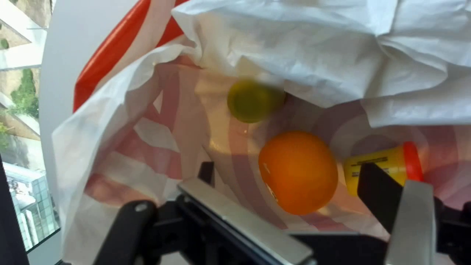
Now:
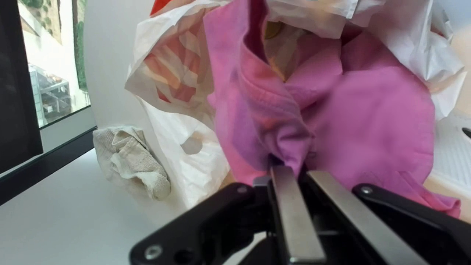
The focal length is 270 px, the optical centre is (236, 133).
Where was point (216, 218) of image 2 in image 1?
on the gripper
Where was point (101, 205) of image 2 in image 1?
out of view
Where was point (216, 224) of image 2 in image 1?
on the gripper
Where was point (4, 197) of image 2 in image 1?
out of view
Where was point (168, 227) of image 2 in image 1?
on the gripper
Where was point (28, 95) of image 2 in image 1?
[11, 217]
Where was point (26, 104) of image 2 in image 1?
[8, 228]
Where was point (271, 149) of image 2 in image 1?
moved
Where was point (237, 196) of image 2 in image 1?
on the gripper
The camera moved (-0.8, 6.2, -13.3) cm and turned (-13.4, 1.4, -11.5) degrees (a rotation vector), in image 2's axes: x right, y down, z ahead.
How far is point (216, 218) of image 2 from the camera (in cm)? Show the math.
In image 1: it moves with the camera, so can't triangulate
Depth by eye ≈ 9.8 cm
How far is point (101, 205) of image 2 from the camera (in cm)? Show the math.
In image 1: out of view, so can't triangulate
Depth by eye ≈ 129.0 cm
